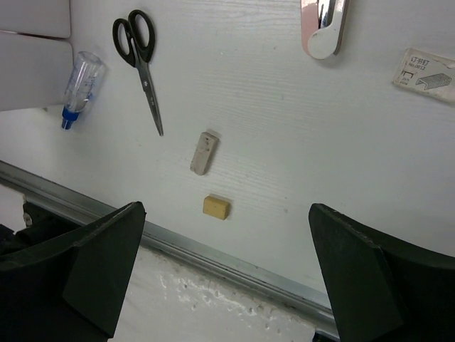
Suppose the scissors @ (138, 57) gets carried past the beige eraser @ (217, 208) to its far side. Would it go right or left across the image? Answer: Right.
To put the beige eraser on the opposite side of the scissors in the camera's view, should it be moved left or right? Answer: Left.
